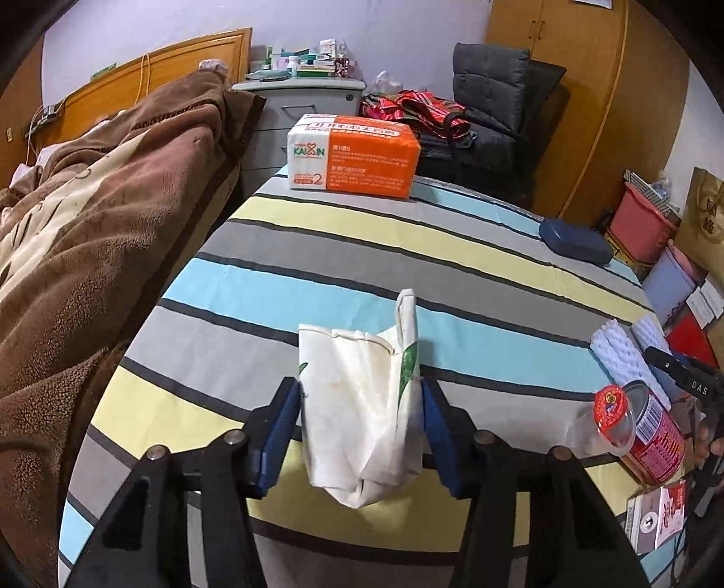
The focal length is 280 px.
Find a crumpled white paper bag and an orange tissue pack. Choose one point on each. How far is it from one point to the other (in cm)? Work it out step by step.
Crumpled white paper bag: pixel (358, 416), depth ≈ 9.8 cm
Orange tissue pack: pixel (353, 158), depth ≈ 23.5 cm
Difference in the image plane ≈ 18.4 cm
Depth difference = 23.5 - 9.8 = 13.7 cm
Straight-line distance = sqrt(difference in the image plane^2 + depth difference^2) = sqrt(18.4^2 + 13.7^2) = 22.9 cm
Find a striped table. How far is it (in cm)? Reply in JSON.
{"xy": [362, 253], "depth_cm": 20.8}
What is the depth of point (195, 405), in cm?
12.0
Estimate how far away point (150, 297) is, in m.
0.336
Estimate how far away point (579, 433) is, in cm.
12.9
